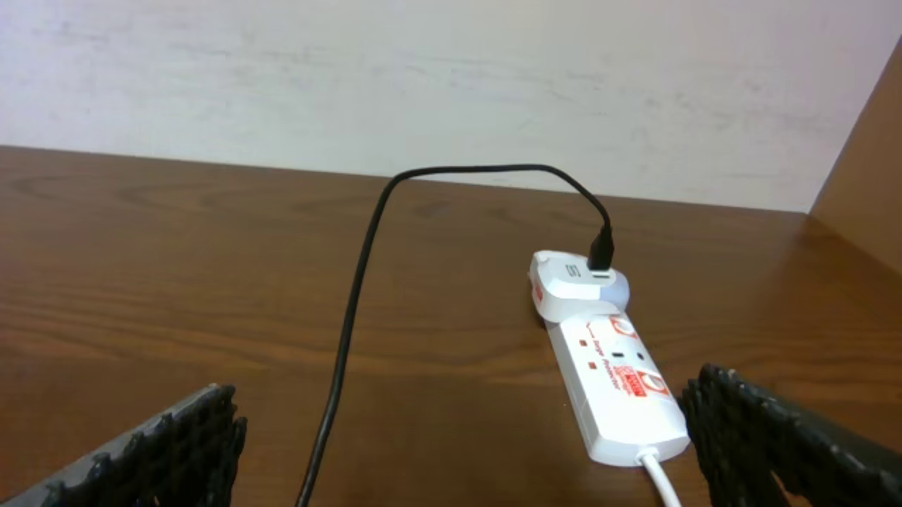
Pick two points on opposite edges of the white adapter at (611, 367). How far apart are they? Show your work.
True size ≈ 16.3 cm
Endpoints: (571, 254), (651, 476)
Size in pixels = √((651 − 571)² + (476 − 254)²) = 236 px
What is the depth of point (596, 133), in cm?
59.1
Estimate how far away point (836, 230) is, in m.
0.608
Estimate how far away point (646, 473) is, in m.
0.270
